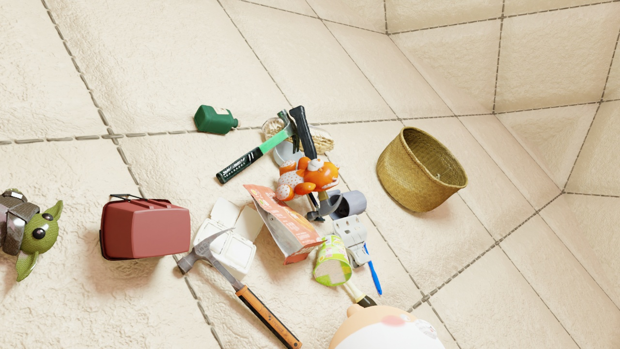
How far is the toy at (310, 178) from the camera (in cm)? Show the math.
Edges: (277, 184), (338, 168)
Actual size across the view ≈ 17.0 cm
Size in the image = sqrt((338 - 277)^2 + (184 - 168)^2) = 63 px
Focal length ≈ 440 px
Distance = focal length * actual size / size in the image = 440 * 17.0 / 63 = 118.7 cm
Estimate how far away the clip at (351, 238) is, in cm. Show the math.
Edges: (341, 218), (366, 263)
Actual size across the view ≈ 15.0 cm
Size in the image = sqrt((366 - 341)^2 + (263 - 218)^2) = 51 px
Distance = focal length * actual size / size in the image = 440 * 15.0 / 51 = 129.4 cm
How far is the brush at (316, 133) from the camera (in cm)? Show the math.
Edges: (262, 125), (334, 145)
Actual size across the view ≈ 24.0 cm
Size in the image = sqrt((334 - 262)^2 + (145 - 125)^2) = 75 px
Distance = focal length * actual size / size in the image = 440 * 24.0 / 75 = 140.8 cm
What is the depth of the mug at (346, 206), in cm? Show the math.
Edges: (328, 203), (367, 203)
Actual size across the view ≈ 11.8 cm
Size in the image = 367 - 328 = 39 px
Distance = focal length * actual size / size in the image = 440 * 11.8 / 39 = 133.1 cm
